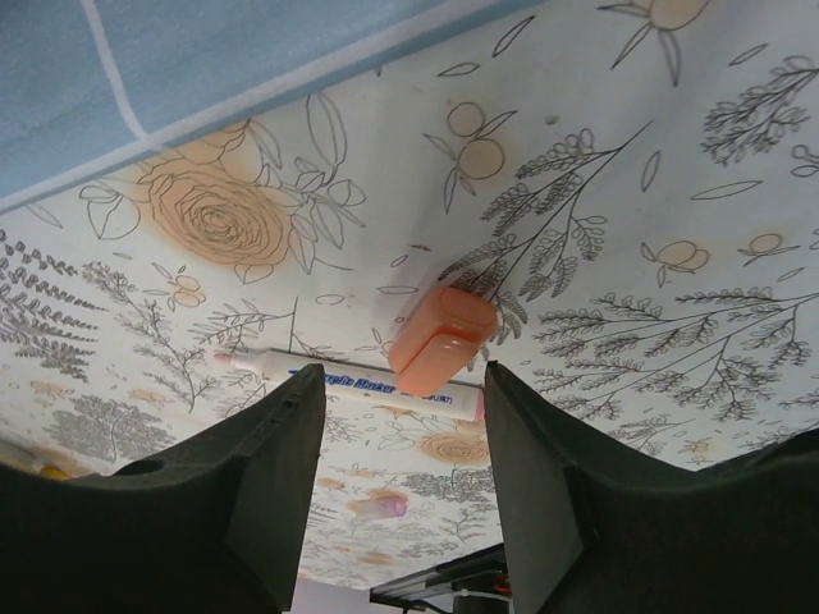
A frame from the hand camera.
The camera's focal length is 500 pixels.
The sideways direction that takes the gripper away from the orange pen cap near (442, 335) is left.
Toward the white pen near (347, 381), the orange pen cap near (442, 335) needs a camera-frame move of 1 inch to the left, 1 inch down and 2 inches forward.
